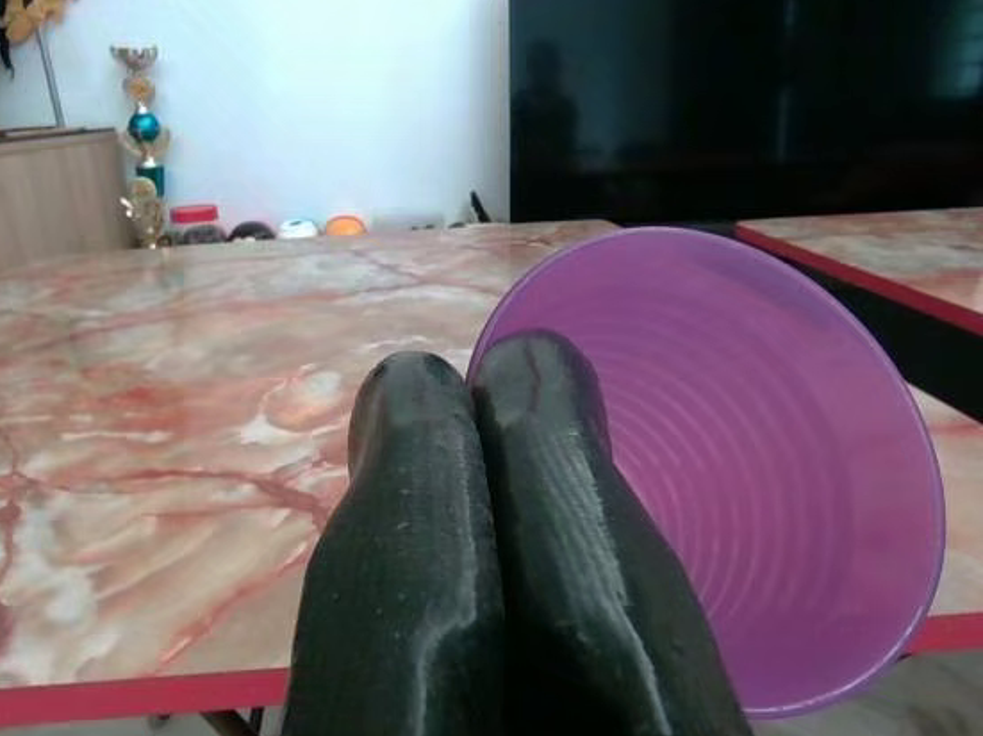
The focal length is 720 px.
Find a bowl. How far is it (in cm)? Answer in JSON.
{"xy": [769, 476], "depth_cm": 13.5}
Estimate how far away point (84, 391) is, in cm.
54.1
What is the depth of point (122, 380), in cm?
56.0
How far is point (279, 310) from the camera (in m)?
0.72
